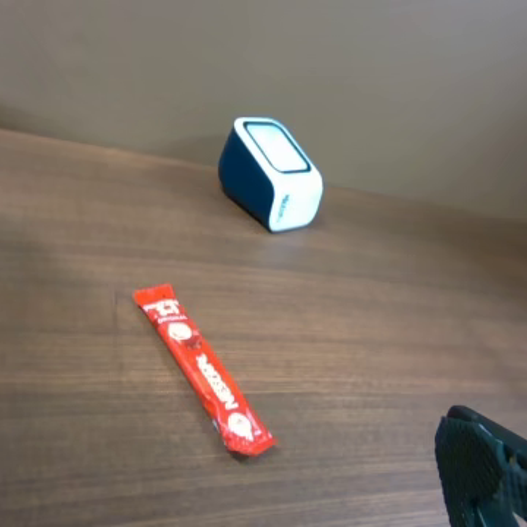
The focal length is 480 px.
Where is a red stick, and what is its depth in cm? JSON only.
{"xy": [202, 388], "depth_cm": 31.3}
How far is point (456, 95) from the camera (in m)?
0.676
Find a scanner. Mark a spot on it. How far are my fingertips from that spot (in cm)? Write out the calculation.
Where the fingertips would meet: at (196, 433), depth ≈ 9.5 cm
Scanner: at (271, 173), depth ≈ 51.6 cm
Ahead = object depth - fingertip depth = 51.6 - 9.5 = 42.1 cm
Right of the fingertips ≈ 7.7 cm
Down from the fingertips ≈ -13.3 cm
Distance = √(ahead² + right² + down²) = √(42.1² + 7.7² + (-13.3)²) = 44.8 cm
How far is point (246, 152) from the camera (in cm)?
53.1
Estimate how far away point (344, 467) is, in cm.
30.5
